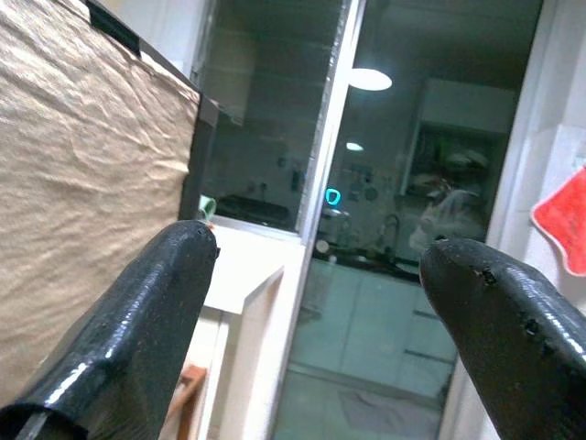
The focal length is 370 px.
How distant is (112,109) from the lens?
31.9cm

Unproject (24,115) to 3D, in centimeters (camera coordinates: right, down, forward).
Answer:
(-17.6, -6.5, 24.3)

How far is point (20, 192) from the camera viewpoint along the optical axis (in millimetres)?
250

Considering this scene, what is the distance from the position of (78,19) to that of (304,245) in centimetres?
86.6

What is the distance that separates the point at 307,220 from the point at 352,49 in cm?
53.8

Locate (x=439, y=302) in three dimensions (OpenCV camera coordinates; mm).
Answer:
(37, 22, 93)

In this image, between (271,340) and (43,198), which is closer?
(43,198)

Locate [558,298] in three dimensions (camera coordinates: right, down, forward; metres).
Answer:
(0.047, 0.015, 0.065)

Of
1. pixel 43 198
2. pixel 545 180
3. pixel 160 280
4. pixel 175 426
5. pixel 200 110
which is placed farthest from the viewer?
pixel 545 180

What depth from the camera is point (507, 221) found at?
1.05 meters

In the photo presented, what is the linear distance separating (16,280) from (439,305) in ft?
0.93

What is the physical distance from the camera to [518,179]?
1039 millimetres

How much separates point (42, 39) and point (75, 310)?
0.21m

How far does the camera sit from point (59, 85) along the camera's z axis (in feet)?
0.87

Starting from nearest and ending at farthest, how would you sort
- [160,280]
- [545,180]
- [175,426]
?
[160,280], [175,426], [545,180]

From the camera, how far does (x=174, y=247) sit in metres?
0.08

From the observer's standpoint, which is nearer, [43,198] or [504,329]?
[504,329]

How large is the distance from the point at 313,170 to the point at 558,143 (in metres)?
0.64

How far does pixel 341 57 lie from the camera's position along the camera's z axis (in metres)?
1.12

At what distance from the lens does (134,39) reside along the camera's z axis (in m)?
0.33

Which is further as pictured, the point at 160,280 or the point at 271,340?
the point at 271,340

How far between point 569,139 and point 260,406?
1097 millimetres

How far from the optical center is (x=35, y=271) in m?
0.27
